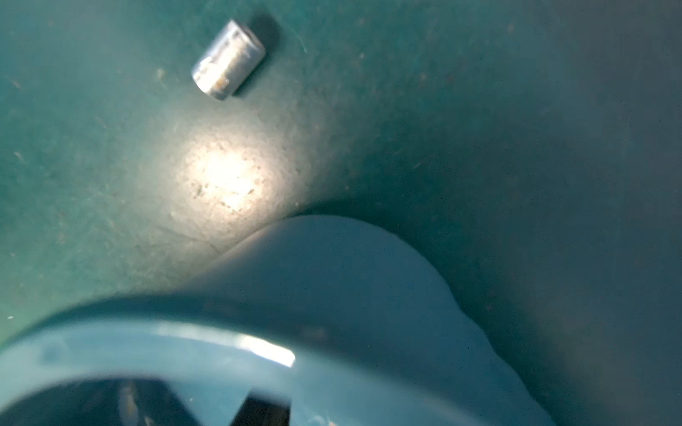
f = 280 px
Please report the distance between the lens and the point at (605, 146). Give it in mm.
I'd estimate 77 mm.

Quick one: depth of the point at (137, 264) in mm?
Its depth is about 106 mm.

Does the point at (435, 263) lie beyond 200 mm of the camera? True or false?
false

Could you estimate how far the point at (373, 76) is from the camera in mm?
Depth: 79 mm.

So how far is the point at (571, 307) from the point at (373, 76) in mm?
~88 mm

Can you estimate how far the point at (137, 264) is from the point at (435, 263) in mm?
approx 108 mm

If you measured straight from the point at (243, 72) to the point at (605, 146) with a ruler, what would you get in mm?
Close to 100 mm.

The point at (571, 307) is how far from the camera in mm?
Roughly 89 mm.

